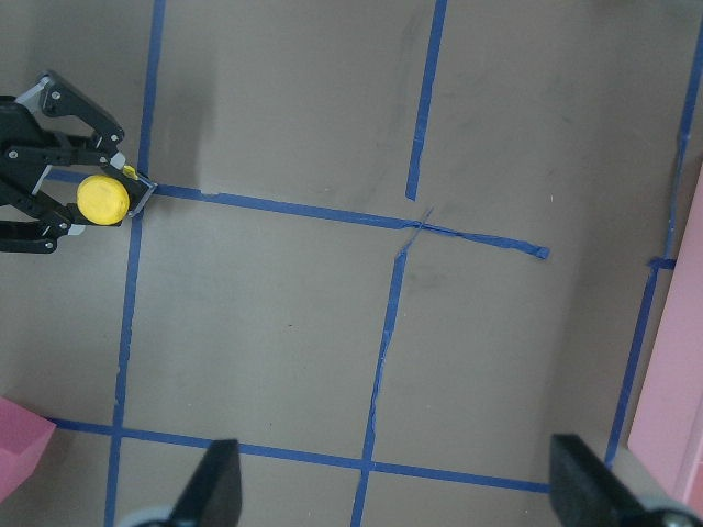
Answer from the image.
Input: Side offset from my fingertips to the pink cube located at (x=25, y=433)? A rough figure will do.
Output: Approximately 12 inches to the left.
Input: What's the forward offset of the pink cube located at (x=25, y=433) from the fingertips along the tool axis? A rough figure will do.
Output: About 11 inches.
